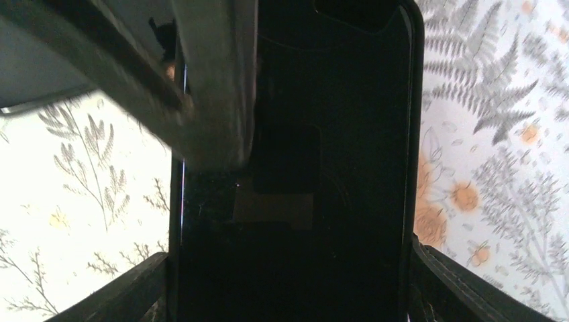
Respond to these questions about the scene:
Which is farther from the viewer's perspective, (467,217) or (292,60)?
(467,217)

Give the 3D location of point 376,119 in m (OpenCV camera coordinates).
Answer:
(0.028, -0.014, 0.089)

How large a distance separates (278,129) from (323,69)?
2.3 centimetres

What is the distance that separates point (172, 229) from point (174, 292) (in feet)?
0.064

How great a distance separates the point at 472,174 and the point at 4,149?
31.0 centimetres

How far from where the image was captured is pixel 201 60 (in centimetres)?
4.7

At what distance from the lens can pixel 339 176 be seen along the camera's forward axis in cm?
8.9

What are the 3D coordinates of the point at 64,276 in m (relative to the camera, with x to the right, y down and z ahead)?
(-0.128, 0.065, 0.165)

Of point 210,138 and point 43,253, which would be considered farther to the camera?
point 43,253

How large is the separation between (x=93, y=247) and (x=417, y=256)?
175mm

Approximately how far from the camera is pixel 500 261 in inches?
8.61

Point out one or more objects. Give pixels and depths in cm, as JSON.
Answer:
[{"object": "black phone", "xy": [295, 168], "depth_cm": 8.9}]

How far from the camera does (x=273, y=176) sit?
8.9 centimetres

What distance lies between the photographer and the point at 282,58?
8.9 centimetres

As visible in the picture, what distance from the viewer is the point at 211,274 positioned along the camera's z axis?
0.290 ft

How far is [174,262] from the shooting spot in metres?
0.088

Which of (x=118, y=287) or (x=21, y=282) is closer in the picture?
(x=118, y=287)

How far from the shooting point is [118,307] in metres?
0.064
